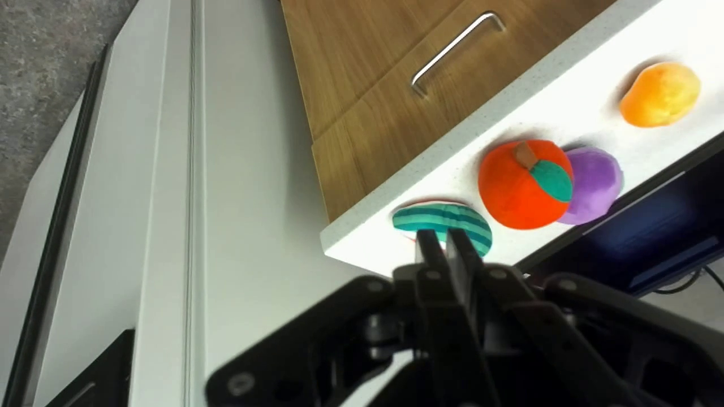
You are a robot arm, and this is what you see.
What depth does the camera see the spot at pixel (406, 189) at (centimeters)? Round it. I'd estimate 41 cm.
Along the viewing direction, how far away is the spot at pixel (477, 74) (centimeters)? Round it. The spot at pixel (477, 74) sits about 42 cm away.
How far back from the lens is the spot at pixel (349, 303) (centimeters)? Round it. I'd estimate 11 cm.
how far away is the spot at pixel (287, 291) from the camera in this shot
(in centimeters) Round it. The spot at pixel (287, 291) sits about 46 cm away.
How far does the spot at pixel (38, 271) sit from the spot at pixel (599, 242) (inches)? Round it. I get 31 in.
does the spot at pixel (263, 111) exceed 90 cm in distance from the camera no
